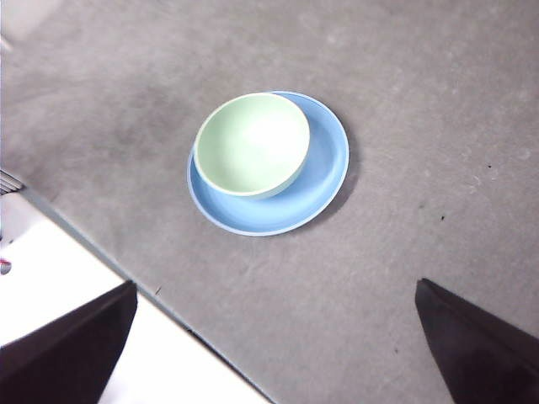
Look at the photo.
Along the gripper's pointing direction, the blue plate at x=283, y=212 lies ahead of the fingertips by 12 inches.
Seen from the camera, the green bowl at x=251, y=143 lies at a depth of 19 inches.
To line up with the green bowl at x=251, y=143, the gripper must shift left.
